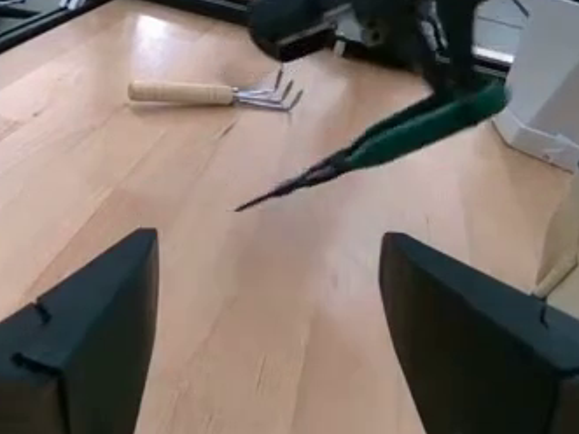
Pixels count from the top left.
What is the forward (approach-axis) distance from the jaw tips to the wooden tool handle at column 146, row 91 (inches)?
14.4

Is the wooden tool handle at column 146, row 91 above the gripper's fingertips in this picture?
yes

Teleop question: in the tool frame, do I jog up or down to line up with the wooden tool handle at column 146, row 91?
down

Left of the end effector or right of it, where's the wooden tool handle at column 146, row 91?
left

